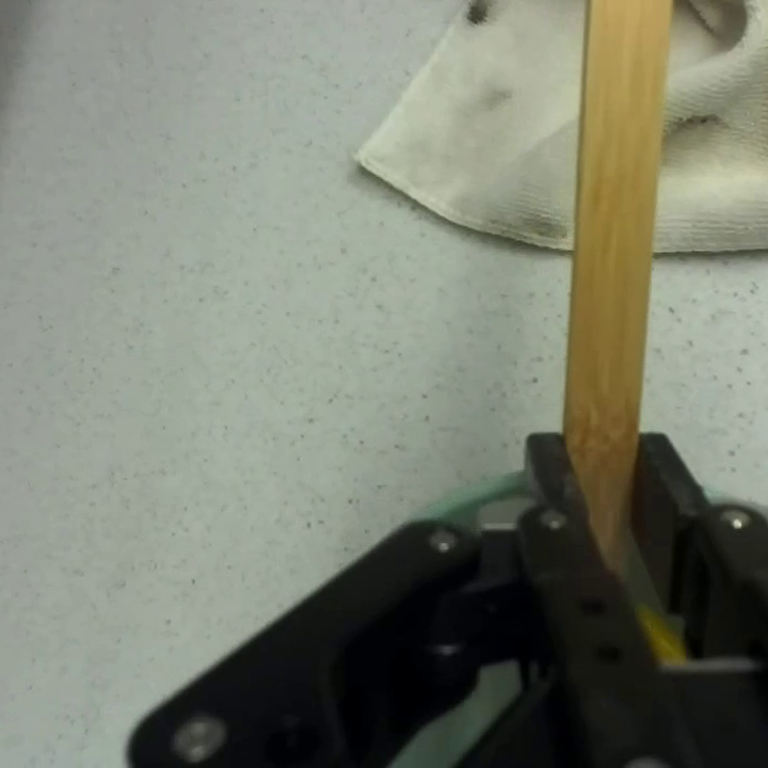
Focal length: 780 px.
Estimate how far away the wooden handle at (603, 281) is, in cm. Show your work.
Real size ≈ 1.6 cm
Opposite edges: (571, 279), (649, 284)
Apparent size = √((649 − 571)² + (284 − 279)²) = 78 px
Distance from the camera = focal length × real size / apparent size = 780 × 1.6 / 78 = 16.0 cm
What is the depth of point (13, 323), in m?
0.39
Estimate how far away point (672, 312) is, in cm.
27.7
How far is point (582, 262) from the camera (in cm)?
15.7
